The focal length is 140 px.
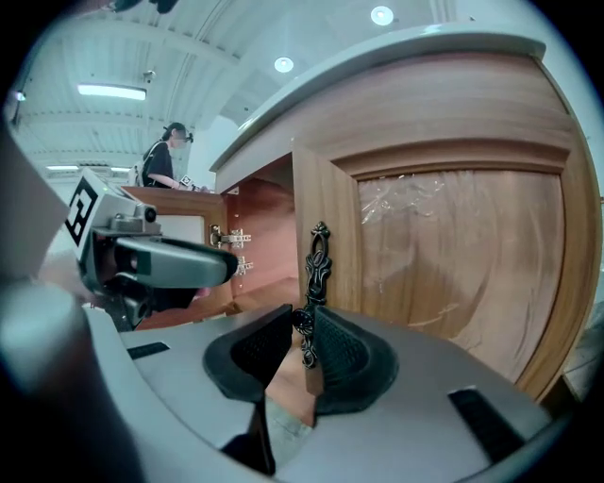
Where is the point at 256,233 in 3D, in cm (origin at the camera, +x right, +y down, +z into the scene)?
(-13.7, -0.9, 39.9)

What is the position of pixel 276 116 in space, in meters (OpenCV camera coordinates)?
(-0.037, -0.169, 0.164)

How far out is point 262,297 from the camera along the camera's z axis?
34.5 centimetres

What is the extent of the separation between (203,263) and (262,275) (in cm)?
33.7

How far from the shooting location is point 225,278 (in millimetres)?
110

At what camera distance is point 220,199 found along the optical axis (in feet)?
0.964

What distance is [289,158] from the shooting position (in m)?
0.167

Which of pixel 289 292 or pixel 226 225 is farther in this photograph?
pixel 289 292

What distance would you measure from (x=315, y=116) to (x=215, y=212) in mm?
276

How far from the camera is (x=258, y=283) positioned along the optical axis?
0.397 meters

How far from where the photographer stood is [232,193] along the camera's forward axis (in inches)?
13.38

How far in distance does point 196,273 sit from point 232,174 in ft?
0.740

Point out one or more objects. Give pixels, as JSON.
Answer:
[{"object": "dark ornate handle", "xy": [317, 259]}, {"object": "person", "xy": [161, 156]}]

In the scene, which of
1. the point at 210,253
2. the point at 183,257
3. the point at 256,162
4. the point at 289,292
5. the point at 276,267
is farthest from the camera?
the point at 276,267

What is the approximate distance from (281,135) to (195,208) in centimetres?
22.9

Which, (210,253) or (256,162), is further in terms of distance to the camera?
(256,162)

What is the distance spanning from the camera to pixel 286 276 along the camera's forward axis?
19.23 inches

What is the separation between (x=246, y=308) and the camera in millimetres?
295
